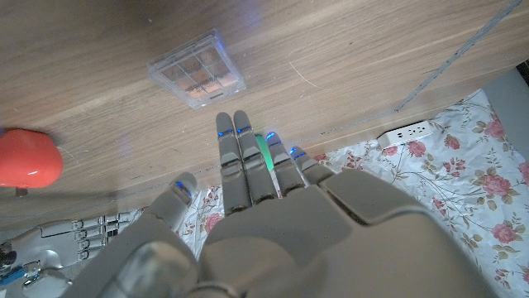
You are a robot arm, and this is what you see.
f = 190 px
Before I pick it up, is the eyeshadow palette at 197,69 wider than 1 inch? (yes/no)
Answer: yes
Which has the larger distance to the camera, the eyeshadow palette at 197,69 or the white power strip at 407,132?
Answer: white power strip
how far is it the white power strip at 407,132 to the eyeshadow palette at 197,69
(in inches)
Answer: 28.6
